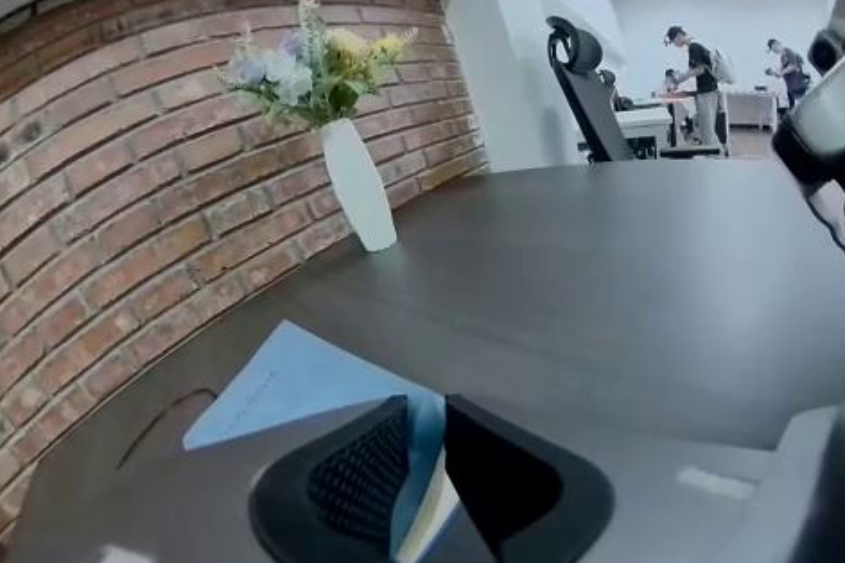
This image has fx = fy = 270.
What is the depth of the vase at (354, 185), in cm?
41.4
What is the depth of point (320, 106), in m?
0.324
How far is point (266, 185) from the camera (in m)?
0.449
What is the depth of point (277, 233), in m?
0.474
